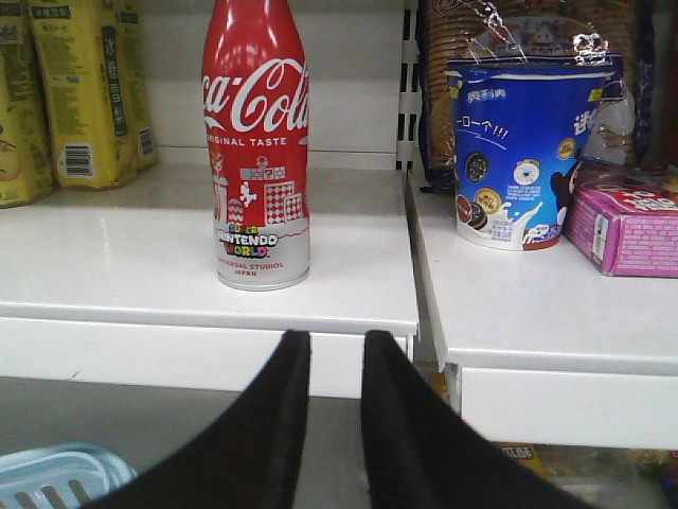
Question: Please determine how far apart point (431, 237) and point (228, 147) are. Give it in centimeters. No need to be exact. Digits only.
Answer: 16

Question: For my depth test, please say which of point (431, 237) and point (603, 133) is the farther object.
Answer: point (603, 133)

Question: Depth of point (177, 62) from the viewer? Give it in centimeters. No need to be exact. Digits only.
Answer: 54

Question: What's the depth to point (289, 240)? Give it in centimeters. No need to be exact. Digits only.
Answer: 27

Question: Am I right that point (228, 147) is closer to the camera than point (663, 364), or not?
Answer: no

